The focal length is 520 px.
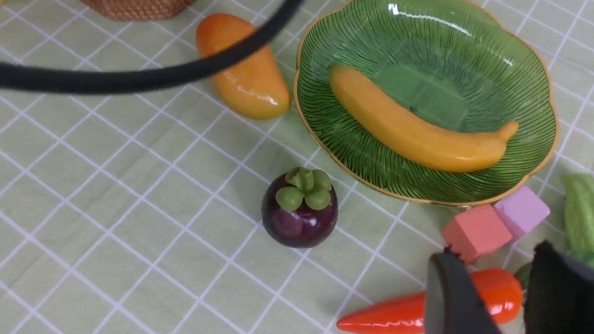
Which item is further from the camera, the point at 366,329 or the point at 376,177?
the point at 376,177

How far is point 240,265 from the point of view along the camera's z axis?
435 millimetres

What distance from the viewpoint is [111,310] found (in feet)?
1.333

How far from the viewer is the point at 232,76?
0.466m

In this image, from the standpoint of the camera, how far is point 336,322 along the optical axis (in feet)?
1.378

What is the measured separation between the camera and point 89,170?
1.516ft

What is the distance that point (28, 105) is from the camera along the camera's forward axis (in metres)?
0.488

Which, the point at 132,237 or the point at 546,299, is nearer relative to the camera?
the point at 546,299

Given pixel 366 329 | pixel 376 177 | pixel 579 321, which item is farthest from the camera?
pixel 376 177

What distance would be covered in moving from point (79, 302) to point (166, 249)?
0.075 meters

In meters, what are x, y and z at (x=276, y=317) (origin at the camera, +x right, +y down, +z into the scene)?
(-0.016, 0.119, 0.417)

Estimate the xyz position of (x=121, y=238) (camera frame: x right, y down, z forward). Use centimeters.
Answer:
(-14.5, 5.9, 43.5)

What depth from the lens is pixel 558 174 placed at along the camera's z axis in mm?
511

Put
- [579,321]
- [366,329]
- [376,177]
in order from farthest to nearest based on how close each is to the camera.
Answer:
[376,177] → [366,329] → [579,321]

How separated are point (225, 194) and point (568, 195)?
30.5cm

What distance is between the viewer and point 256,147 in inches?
19.35

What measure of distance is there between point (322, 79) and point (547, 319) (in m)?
0.431

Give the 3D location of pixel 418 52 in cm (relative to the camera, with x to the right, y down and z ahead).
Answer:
(12.9, -12.2, 56.2)

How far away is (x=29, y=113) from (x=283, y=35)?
0.861 feet

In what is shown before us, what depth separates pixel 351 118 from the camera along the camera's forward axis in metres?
0.515

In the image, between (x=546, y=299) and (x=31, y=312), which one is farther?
(x=31, y=312)

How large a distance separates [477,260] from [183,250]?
0.824ft

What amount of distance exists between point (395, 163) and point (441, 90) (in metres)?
0.107
